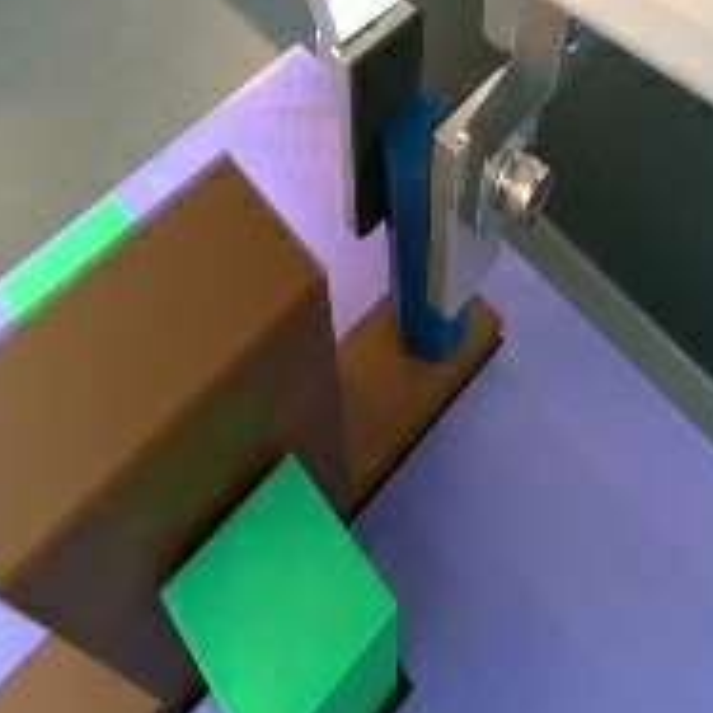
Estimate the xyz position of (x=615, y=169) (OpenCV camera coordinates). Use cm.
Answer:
(10.7, -5.8, 23.9)

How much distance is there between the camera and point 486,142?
0.365 ft

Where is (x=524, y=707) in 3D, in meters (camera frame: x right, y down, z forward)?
(0.041, 0.065, 0.143)

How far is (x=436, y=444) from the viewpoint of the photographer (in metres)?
0.172

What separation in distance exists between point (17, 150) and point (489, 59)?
237 millimetres

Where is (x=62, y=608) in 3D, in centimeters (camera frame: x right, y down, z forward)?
(-4.5, 2.9, 9.2)

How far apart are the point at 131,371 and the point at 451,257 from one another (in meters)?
0.069

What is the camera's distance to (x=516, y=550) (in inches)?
6.23

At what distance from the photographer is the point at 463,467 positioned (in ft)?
0.554

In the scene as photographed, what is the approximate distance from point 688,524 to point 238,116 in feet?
0.612

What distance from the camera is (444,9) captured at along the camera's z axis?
273 mm

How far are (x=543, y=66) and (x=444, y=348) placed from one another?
79 millimetres

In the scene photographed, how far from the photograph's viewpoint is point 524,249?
10.46 inches

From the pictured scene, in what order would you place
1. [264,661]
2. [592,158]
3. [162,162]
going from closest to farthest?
1. [264,661]
2. [162,162]
3. [592,158]

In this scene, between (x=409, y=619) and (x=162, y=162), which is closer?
(x=409, y=619)

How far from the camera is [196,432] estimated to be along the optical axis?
3.74 inches

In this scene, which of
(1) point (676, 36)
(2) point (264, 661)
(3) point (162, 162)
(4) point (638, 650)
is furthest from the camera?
(3) point (162, 162)

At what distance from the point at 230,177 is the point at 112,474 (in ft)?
0.148

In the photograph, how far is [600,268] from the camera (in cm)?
25.7

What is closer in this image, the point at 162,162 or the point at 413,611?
the point at 413,611

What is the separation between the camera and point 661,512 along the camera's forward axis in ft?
0.524

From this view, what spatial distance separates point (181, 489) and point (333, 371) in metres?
0.034

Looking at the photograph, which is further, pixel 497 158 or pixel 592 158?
pixel 592 158
